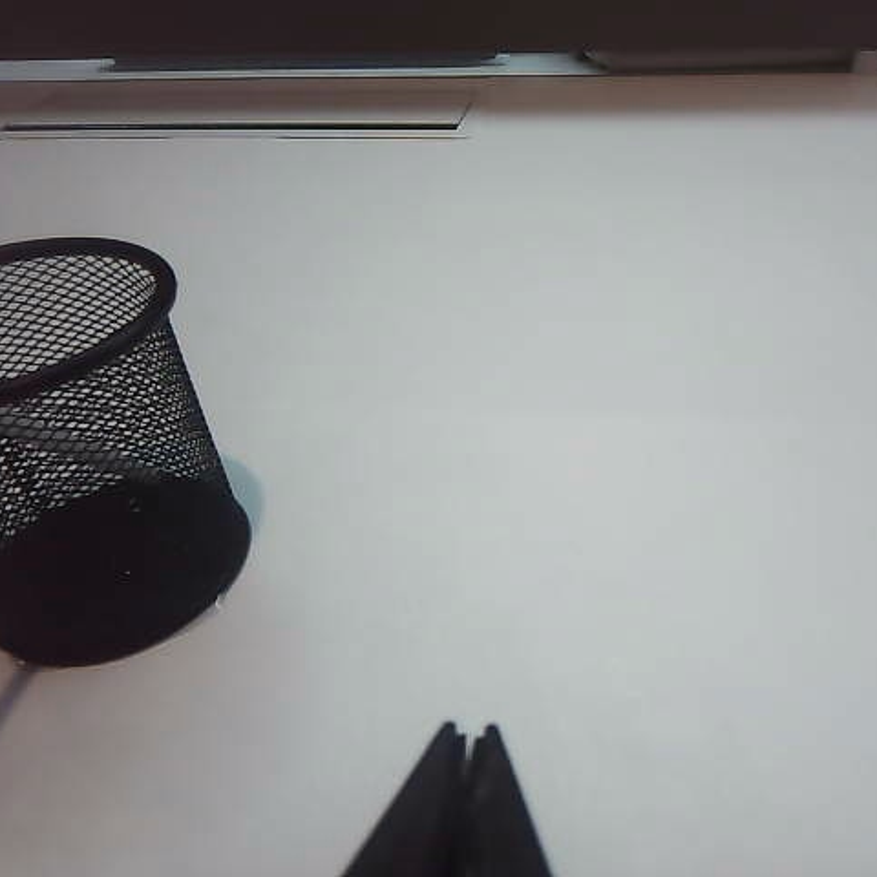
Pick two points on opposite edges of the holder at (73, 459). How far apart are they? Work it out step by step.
Actual size: about 12.8 cm
Edge pixels: (102, 240), (102, 662)
Size in the image = 662 - 240 = 422 px
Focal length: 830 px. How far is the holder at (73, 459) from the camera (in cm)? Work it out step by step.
Distance from the camera = focal length * actual size / size in the image = 830 * 12.8 / 422 = 25.2 cm
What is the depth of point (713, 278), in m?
0.427
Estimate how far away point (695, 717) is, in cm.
22.9
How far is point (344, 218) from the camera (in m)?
0.505
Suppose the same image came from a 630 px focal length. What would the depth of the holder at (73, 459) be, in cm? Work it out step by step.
Distance from the camera = focal length * actual size / size in the image = 630 * 12.8 / 422 = 19.1 cm
